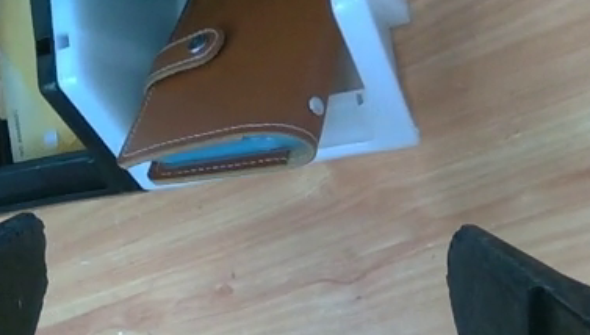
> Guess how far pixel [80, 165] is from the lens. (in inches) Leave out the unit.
11.4
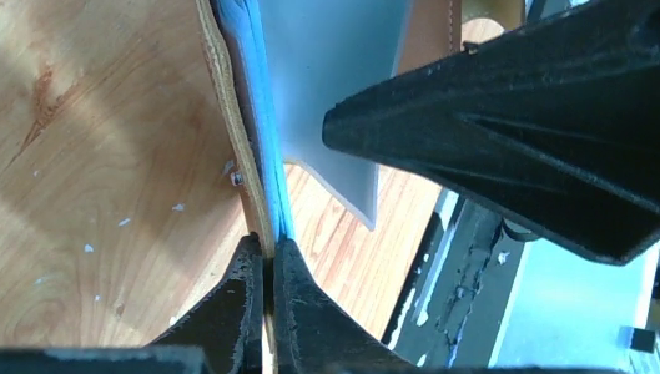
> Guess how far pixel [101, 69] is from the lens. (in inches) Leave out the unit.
6.3
